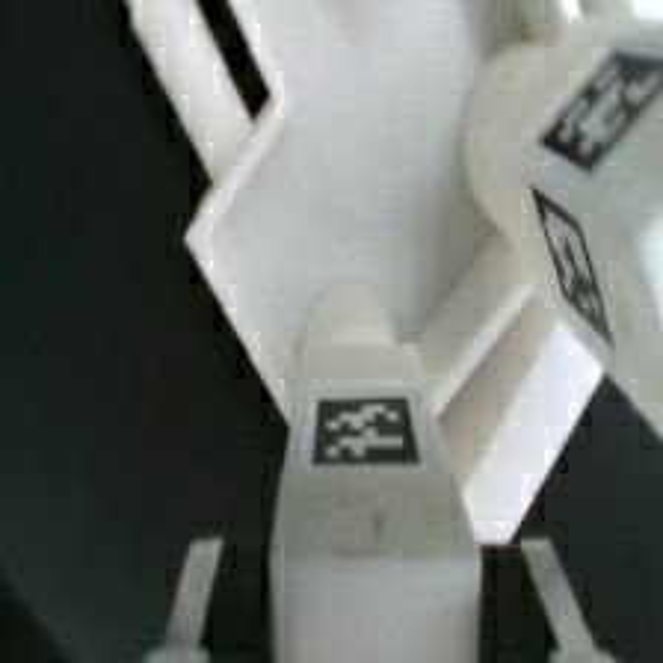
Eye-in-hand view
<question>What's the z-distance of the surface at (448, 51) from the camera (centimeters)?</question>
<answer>14.5 centimeters</answer>
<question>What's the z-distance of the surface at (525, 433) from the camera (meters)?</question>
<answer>0.146 meters</answer>
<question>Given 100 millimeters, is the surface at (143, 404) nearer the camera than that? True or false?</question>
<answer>false</answer>
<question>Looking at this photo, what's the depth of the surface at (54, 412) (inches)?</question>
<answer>6.1 inches</answer>
